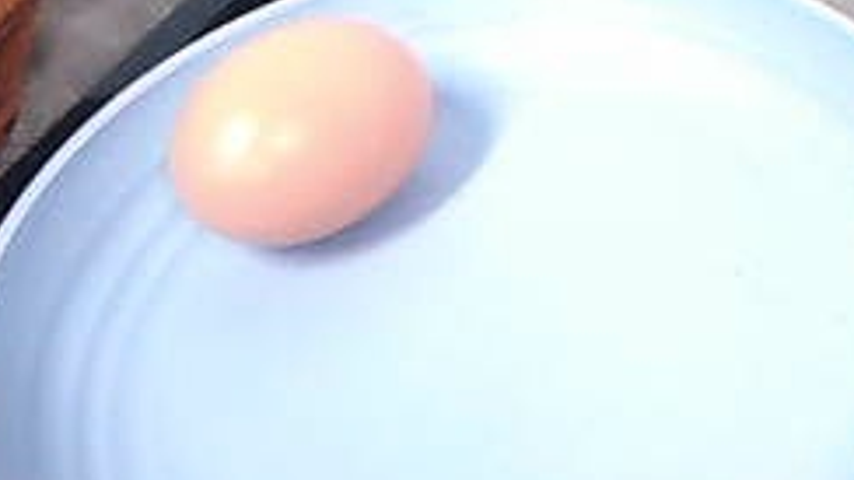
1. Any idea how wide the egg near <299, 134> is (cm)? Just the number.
5.5
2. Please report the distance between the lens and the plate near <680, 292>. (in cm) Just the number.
31.8
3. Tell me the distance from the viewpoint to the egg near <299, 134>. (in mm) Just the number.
310
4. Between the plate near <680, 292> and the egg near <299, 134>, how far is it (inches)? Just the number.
3.2
